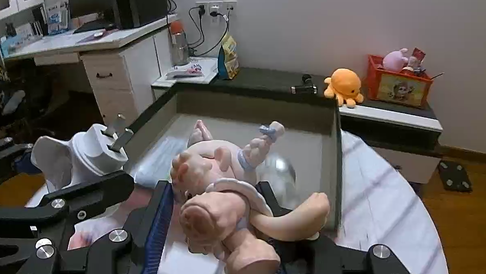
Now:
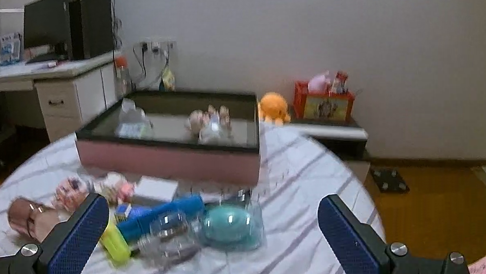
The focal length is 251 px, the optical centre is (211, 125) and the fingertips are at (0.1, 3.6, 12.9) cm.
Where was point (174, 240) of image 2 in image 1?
out of view
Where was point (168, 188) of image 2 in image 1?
[205, 271]
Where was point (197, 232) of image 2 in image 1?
out of view
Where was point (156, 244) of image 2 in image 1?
out of view
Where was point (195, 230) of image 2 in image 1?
out of view
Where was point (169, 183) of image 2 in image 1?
[207, 262]
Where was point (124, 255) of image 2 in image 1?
out of view
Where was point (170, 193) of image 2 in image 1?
out of view
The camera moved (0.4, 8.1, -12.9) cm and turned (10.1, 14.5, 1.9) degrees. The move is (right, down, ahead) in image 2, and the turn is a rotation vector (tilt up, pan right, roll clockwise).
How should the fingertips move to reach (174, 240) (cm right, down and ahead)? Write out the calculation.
Same point in image 1: out of view, so can't triangulate
Depth ≈ 21.8 cm
Right of the camera ≈ -3.5 cm
Down from the camera ≈ 10.9 cm
Offset = (right, down, depth) - fingertips = (-3.5, 10.9, 21.8) - (0.1, 3.6, 12.9) = (-3.6, 7.3, 8.9) cm
Between the fingers? no
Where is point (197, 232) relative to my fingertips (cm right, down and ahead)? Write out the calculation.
Same point in image 1: out of view, so can't triangulate
Depth ≈ 23.4 cm
Right of the camera ≈ -1.4 cm
Down from the camera ≈ 10.7 cm
Offset = (right, down, depth) - fingertips = (-1.4, 10.7, 23.4) - (0.1, 3.6, 12.9) = (-1.5, 7.1, 10.5) cm
Between the fingers? no
